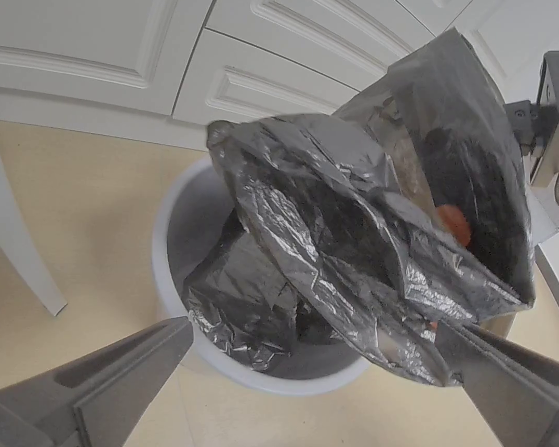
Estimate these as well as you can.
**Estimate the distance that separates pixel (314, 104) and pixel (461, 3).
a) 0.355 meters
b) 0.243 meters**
a)

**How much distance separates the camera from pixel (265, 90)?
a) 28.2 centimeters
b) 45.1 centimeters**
b)

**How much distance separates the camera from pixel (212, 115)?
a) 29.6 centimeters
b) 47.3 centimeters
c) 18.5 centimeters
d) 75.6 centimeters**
b)

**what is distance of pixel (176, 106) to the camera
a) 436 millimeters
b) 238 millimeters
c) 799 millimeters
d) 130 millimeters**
a)

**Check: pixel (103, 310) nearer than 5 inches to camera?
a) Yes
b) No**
b)

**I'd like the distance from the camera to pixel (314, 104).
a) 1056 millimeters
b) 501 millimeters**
b)

